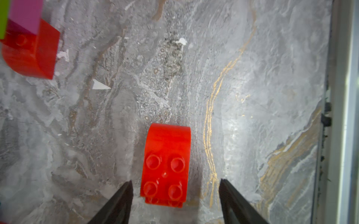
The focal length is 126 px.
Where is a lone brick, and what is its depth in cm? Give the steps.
Location: (166, 164)
Edges: (143, 163), (188, 167)
Size in pixels = √((188 - 143)² + (167 - 163)²) = 45 px
Physical size ≈ 3.1 cm
Depth = focal length · physical size / size in pixels = 126 · 3.1 / 45 = 8.7 cm
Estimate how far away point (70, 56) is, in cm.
13.0
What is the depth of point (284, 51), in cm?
12.6
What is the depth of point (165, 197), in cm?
8.3
